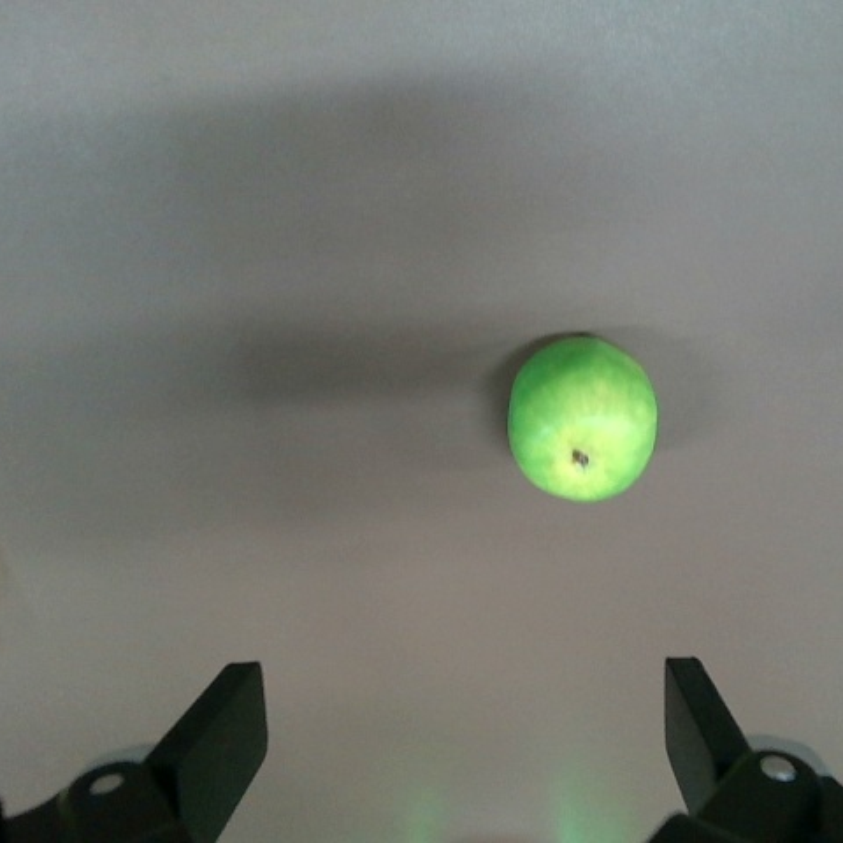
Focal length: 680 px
Operator: How far does the hand need to go straight ahead to be even with the apple at pixel [582, 429]? Report lengths in cm. Format: JSON
Robot: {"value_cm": 17.0}
Operator: What side-to-side motion aligns the claw with the apple at pixel [582, 429]? Report lengths in cm. Format: JSON Use signs: + is right.
Robot: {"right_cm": 4.7}
